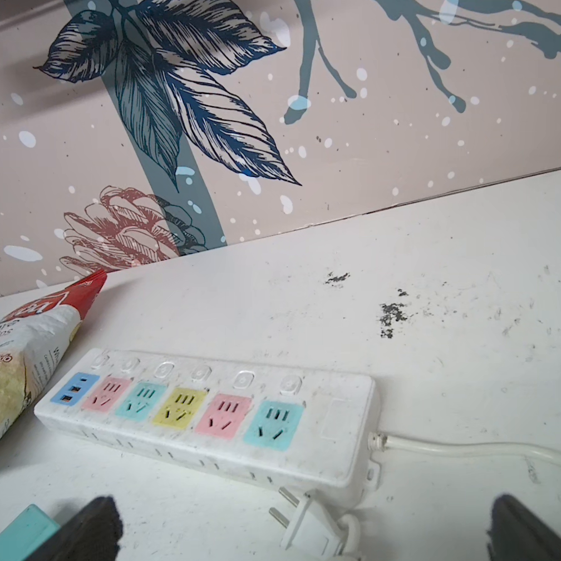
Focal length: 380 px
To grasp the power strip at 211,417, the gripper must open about 8 cm.
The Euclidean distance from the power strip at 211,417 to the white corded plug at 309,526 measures 11 cm.
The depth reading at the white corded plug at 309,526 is 20 cm.
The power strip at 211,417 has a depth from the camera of 27 cm.
